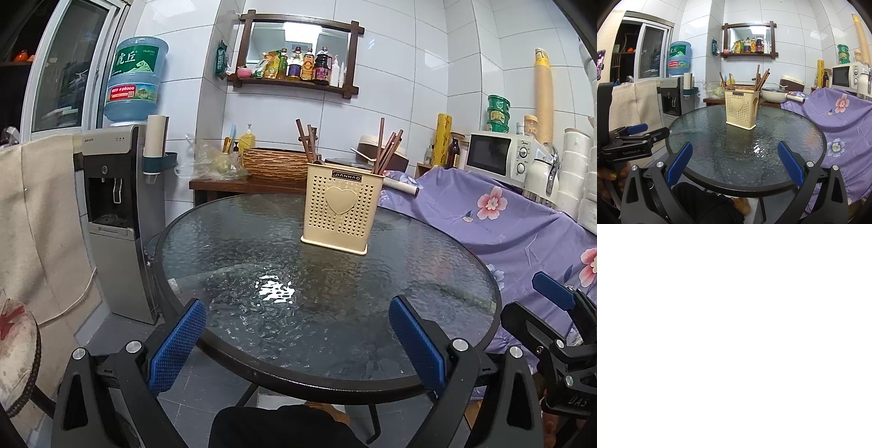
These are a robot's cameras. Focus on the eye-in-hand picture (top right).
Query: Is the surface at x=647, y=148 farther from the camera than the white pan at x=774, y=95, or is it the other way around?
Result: The white pan at x=774, y=95.
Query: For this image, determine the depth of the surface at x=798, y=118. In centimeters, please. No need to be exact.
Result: 57 centimeters.
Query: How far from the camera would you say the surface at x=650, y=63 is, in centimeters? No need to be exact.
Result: 88 centimeters.
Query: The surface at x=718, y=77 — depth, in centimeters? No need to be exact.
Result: 141 centimeters.
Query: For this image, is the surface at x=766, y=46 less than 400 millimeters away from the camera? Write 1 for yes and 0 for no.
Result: 0
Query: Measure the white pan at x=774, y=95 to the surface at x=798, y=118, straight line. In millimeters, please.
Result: 389 millimeters.
